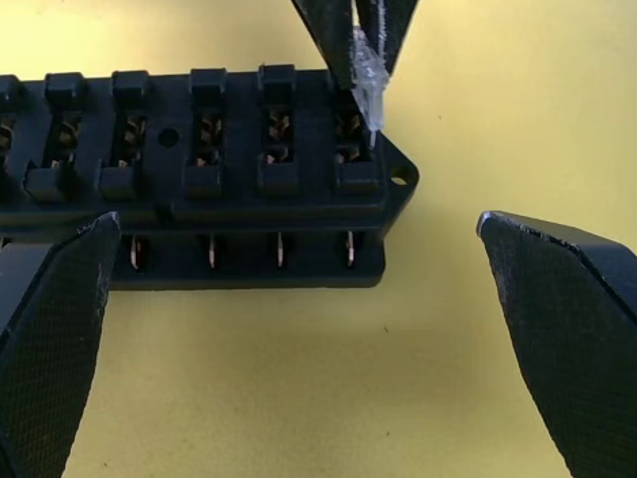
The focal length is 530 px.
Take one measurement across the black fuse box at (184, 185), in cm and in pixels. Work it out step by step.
Real size: about 4.8 cm
Edges: (183, 75), (186, 288)
Size in the image = sqrt((186 - 183)^2 + (288 - 75)^2) = 213 px
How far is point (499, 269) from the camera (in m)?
0.094
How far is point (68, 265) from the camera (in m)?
0.076
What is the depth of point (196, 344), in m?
0.115
